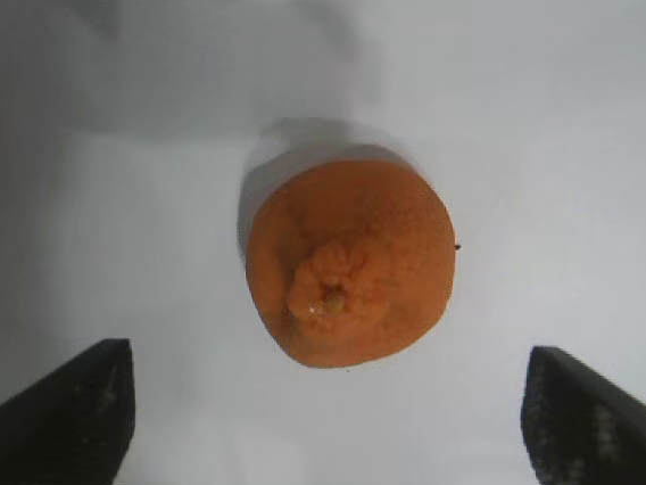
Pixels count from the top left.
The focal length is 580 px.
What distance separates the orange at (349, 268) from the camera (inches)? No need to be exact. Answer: 8 in
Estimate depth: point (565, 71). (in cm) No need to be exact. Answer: 23 cm
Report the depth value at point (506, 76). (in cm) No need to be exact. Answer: 24 cm
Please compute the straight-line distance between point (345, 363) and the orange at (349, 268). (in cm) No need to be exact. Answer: 5 cm
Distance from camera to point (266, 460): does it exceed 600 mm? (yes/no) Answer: No
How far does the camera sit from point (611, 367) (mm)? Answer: 260 mm
